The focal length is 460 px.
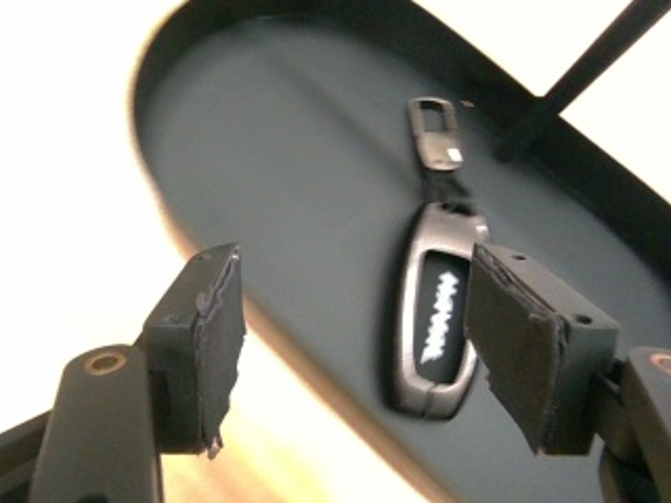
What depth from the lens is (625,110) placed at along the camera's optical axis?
25.9 centimetres

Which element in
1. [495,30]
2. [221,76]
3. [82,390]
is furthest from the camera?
[495,30]

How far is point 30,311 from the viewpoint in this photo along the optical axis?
17.4 cm

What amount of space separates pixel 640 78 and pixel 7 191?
0.335 m

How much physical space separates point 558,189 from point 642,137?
2.69 inches

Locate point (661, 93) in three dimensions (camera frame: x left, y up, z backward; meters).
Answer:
(-0.186, 0.091, -0.267)

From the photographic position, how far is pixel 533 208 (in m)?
0.226

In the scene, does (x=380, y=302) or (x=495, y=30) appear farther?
(x=495, y=30)

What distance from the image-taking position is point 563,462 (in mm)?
189

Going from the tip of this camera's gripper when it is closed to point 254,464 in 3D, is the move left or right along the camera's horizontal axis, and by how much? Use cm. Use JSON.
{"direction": "left", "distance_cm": 3.4}

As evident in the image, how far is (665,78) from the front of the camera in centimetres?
27.2

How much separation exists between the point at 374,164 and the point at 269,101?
2.37 inches

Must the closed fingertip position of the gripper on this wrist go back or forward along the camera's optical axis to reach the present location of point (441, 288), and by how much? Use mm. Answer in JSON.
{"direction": "forward", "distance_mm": 75}

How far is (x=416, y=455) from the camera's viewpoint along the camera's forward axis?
0.180m

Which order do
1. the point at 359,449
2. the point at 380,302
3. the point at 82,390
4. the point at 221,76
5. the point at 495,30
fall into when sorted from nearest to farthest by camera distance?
1. the point at 82,390
2. the point at 359,449
3. the point at 380,302
4. the point at 221,76
5. the point at 495,30

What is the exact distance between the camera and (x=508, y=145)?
0.224 m

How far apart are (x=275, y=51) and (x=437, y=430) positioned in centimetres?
19.5

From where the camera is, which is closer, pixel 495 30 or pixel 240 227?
pixel 240 227

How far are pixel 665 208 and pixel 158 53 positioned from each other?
0.775 ft

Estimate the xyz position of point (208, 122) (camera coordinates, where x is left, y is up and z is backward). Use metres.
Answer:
(0.060, 0.061, -0.214)

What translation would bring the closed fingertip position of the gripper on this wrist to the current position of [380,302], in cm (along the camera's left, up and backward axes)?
(-1.5, -1.6, -8.6)

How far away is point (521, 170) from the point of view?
232 millimetres

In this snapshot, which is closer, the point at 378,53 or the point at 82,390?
the point at 82,390

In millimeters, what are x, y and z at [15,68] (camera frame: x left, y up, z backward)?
(151, 87, -207)

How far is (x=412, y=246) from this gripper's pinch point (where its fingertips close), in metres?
0.083

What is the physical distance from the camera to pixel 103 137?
0.203m

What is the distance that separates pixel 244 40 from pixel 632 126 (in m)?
0.215
